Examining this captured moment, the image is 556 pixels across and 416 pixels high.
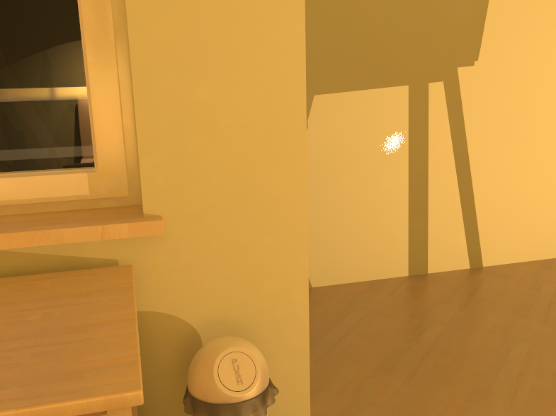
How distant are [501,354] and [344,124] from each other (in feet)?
4.53

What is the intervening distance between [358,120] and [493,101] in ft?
2.63

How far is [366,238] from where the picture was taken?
345 cm

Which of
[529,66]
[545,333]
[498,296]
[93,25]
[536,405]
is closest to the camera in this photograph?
[93,25]

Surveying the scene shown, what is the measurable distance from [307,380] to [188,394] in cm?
46

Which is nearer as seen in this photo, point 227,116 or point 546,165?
point 227,116

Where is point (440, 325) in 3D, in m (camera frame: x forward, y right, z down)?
(2.92, 0.77, 0.55)

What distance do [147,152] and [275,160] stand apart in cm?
35

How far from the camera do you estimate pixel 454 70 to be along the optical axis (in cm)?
334

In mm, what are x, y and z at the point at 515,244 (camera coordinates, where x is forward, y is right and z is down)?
(3699, 1429, 219)

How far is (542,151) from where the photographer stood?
11.8ft

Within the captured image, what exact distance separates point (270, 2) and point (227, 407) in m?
1.05

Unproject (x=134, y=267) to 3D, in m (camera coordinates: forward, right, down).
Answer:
(1.74, -0.39, 0.16)

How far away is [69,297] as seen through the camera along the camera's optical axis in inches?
58.5

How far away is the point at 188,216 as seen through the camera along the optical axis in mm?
1744

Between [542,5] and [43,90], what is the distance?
9.06ft

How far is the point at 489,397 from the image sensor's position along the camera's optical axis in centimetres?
231

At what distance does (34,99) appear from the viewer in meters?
1.73

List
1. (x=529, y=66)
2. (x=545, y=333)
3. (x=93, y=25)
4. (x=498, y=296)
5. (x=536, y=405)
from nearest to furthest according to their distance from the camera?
(x=93, y=25) < (x=536, y=405) < (x=545, y=333) < (x=498, y=296) < (x=529, y=66)

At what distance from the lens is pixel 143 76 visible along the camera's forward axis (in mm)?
1630

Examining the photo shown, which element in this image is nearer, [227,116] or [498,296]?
[227,116]

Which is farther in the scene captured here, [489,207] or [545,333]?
[489,207]

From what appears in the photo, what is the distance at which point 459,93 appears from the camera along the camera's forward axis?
3.38 metres
